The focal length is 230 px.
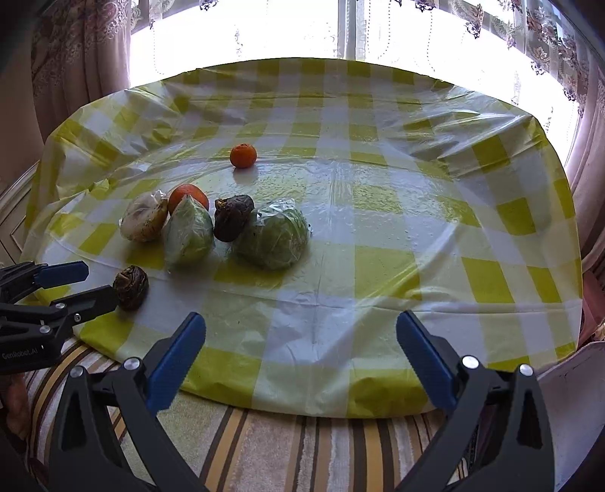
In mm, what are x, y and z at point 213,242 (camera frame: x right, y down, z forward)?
(-70, -5, 177)

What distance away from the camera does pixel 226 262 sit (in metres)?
0.19

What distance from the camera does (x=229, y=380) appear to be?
123mm

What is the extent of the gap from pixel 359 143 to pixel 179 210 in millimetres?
329

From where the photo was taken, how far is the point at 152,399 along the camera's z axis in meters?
0.05

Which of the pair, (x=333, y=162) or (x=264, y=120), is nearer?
(x=333, y=162)

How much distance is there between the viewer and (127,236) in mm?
188

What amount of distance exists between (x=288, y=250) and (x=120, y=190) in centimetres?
33.9

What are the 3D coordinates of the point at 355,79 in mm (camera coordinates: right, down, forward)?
(128, -404, 437)

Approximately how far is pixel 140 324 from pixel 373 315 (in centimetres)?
18.1

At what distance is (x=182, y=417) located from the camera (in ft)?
0.32

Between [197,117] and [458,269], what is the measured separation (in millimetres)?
590

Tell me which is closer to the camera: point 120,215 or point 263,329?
point 263,329

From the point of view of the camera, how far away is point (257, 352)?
5.47 inches

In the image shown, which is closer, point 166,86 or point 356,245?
point 356,245

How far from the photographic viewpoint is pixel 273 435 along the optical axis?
0.10 meters

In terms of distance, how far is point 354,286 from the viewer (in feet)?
0.57

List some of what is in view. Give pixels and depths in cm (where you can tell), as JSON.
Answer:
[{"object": "striped rug", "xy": [284, 450]}, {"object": "yellow-checked plastic cloth", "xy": [378, 212], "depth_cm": 23.8}]
